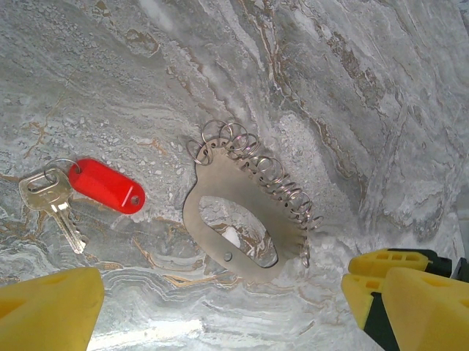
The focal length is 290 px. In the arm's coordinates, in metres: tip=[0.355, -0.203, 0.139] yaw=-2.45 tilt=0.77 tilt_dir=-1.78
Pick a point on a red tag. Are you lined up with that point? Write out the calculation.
Red tag: pixel (98, 182)
Going straight down, the gripper lands at: (131, 228)
Error right in the image ≈ -0.022 m
Error up in the image ≈ 0.031 m
Image right, in the arm's axes = (cos(yaw), sin(yaw)) = (cos(-2.45), sin(-2.45)) = (-0.770, -0.638)
Image up, in the arm's axes = (-sin(yaw), cos(yaw)) = (0.638, -0.770)
Move = error right · image right + error up · image up = -0.022 · (-0.770, -0.638) + 0.031 · (0.638, -0.770) = (0.037, -0.010) m
Goal = tip + move = (0.355, -0.203) + (0.037, -0.010) = (0.392, -0.213) m
Distance to move = √(0.037² + (-0.010)²) = 0.038 m
Lined up (within 0.02 m)? 0.038 ≥ 0.02, so no
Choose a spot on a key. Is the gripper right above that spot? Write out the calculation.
Key: pixel (49, 199)
Going straight down, the gripper lands at: (131, 228)
Error right in the image ≈ -0.047 m
Error up in the image ≈ 0.022 m
Image right, in the arm's axes = (cos(yaw), sin(yaw)) = (cos(-2.45), sin(-2.45)) = (-0.770, -0.638)
Image up, in the arm's axes = (-sin(yaw), cos(yaw)) = (0.638, -0.770)
Move = error right · image right + error up · image up = -0.047 · (-0.770, -0.638) + 0.022 · (0.638, -0.770) = (0.050, 0.013) m
Goal = tip + move = (0.355, -0.203) + (0.050, 0.013) = (0.405, -0.190) m
Distance to move = √(0.050² + 0.013²) = 0.052 m
Lined up (within 0.02 m)? 0.052 ≥ 0.02, so no
